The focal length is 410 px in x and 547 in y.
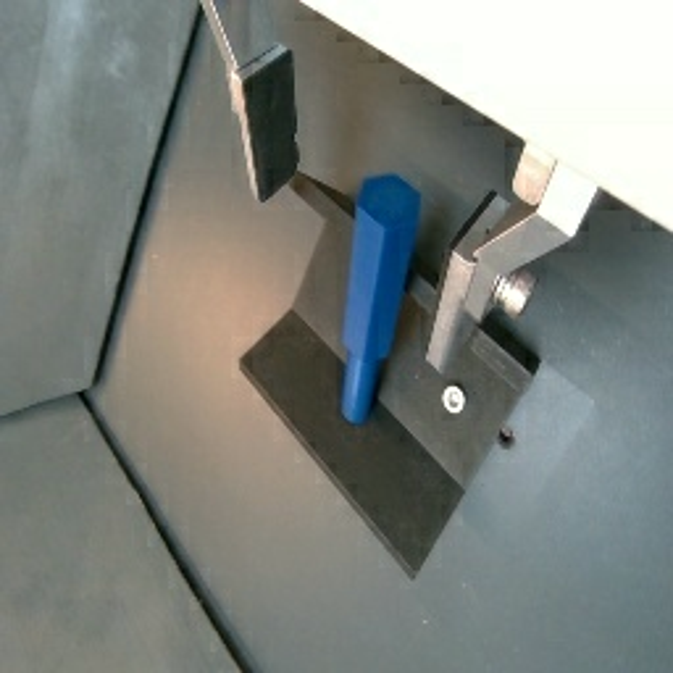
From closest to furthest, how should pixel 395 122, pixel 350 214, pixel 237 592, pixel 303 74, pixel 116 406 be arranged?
1. pixel 350 214
2. pixel 395 122
3. pixel 303 74
4. pixel 237 592
5. pixel 116 406

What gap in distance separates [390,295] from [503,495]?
101 millimetres

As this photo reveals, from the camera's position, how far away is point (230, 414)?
0.916 feet

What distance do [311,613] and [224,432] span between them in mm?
104

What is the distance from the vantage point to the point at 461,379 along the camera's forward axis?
0.195m

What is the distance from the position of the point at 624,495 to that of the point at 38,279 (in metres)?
0.385

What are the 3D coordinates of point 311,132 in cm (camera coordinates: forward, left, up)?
(23.9, 1.0, 8.9)

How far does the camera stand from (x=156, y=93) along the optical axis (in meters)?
0.284

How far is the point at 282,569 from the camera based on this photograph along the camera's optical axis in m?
0.261

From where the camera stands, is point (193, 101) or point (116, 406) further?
point (116, 406)

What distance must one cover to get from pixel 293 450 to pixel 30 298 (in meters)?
0.231

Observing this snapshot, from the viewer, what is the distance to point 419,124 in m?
0.207

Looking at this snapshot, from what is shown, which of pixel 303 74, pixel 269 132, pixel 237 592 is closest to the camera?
pixel 269 132

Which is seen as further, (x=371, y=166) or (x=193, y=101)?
(x=193, y=101)

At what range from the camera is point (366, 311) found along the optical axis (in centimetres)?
15.3

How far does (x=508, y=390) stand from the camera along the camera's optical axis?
18.5 centimetres

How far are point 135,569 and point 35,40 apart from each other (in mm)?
279

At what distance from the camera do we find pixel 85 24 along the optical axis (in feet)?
0.869

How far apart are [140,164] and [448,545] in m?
0.278

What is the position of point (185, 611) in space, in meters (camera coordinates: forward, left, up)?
(0.289, 0.102, -0.147)

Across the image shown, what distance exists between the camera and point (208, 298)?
11.21 inches

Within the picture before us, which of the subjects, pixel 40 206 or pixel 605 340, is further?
pixel 40 206

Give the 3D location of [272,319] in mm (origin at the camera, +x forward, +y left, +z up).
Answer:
(258, 36, 8)
